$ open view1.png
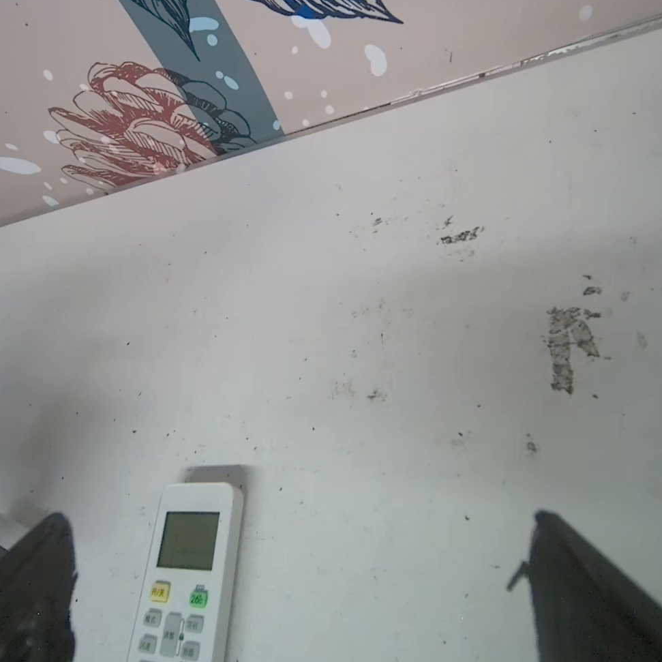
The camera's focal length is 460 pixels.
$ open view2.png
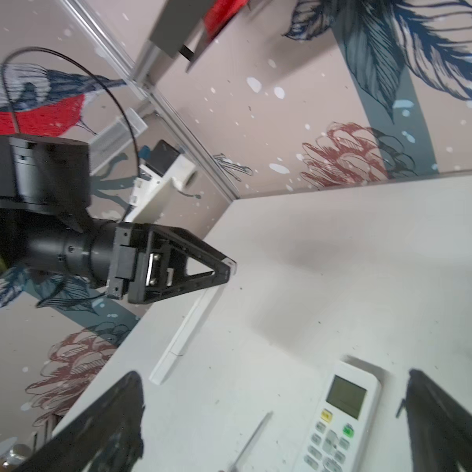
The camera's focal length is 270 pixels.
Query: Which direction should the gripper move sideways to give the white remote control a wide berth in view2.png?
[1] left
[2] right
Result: 1
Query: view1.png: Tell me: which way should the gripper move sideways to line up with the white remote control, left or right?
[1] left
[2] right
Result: 1
